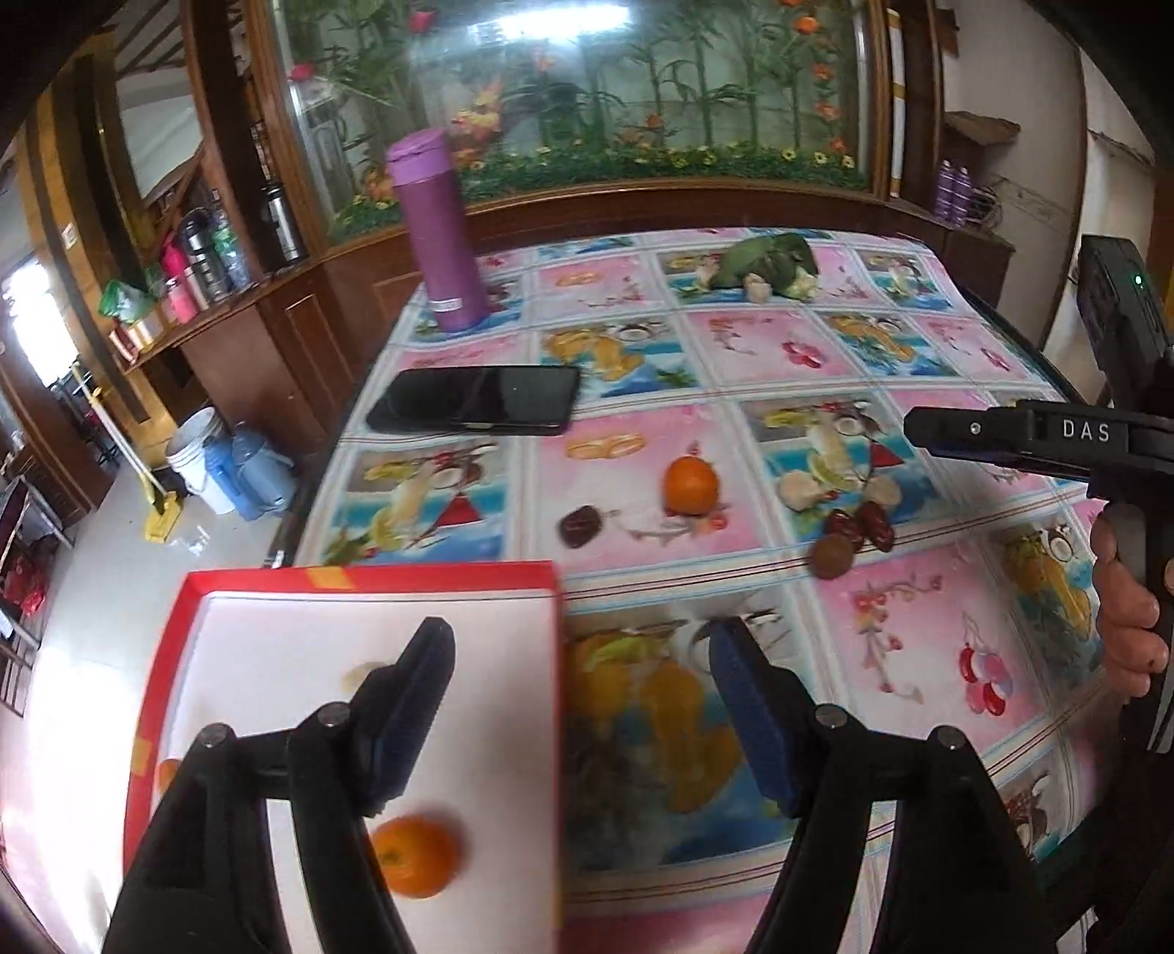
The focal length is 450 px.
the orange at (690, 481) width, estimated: 3 cm
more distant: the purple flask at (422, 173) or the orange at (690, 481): The purple flask
